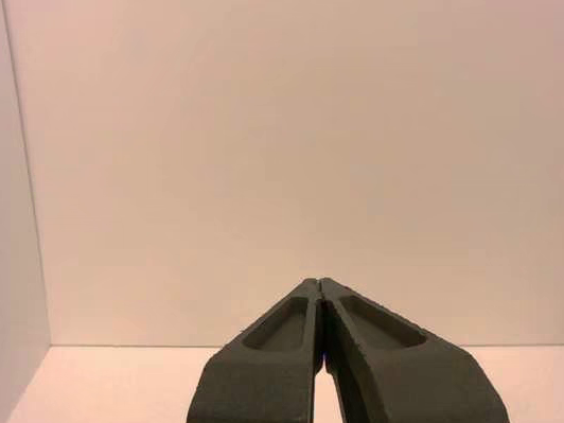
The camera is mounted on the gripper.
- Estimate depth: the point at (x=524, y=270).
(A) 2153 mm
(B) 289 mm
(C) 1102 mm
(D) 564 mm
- D
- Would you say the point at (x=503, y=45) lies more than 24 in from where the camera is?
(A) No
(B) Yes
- A
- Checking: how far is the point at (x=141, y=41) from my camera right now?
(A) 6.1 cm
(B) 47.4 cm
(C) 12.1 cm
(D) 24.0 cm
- B
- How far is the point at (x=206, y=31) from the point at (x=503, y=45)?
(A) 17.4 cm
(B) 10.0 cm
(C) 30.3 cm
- C
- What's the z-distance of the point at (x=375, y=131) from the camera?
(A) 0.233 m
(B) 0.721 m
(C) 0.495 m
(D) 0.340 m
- C
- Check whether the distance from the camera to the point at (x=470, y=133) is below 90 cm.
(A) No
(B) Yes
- B
